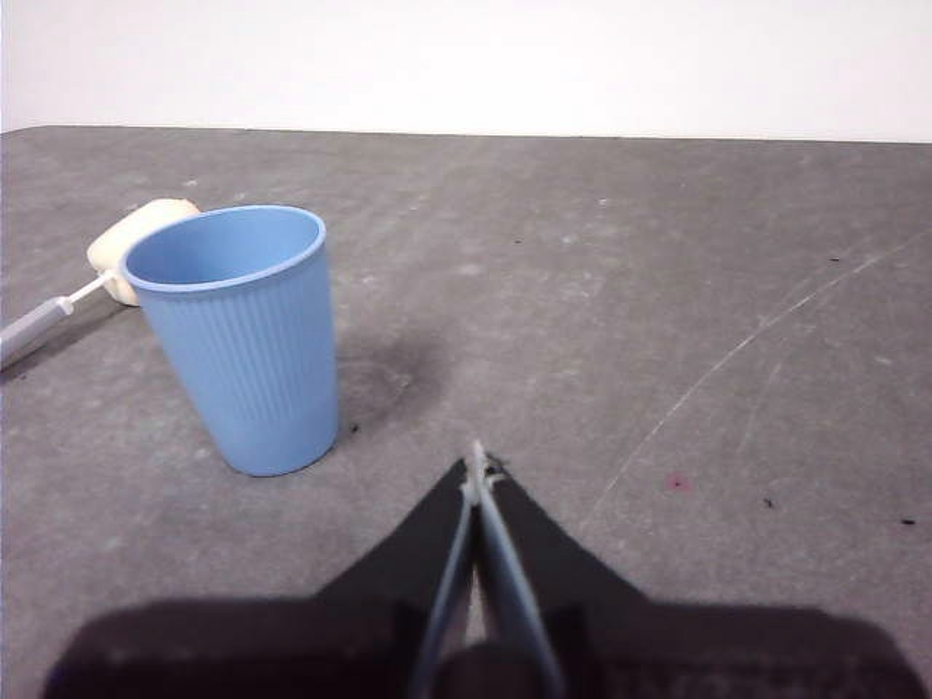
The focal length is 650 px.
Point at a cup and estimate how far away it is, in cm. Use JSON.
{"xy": [230, 284], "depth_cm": 24.6}
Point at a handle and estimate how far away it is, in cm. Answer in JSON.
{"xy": [47, 313], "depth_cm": 41.8}
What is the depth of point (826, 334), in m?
0.375
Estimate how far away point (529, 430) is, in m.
0.326
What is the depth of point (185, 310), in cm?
25.1
